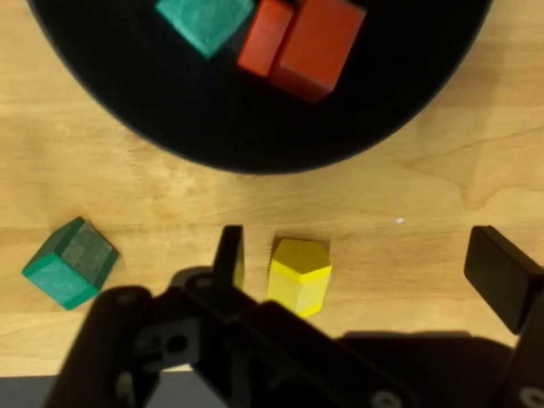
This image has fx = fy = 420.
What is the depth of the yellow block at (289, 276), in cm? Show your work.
True size ≈ 3.9 cm
Endpoints: (268, 272), (328, 283)
Size in the image = sqrt((328 - 268)^2 + (283 - 272)^2) = 61 px
Depth = focal length * true size / size in the image = 420 * 3.9 / 61 = 26.9 cm
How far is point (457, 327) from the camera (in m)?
0.335
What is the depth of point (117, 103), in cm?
17.1
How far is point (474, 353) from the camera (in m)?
0.090
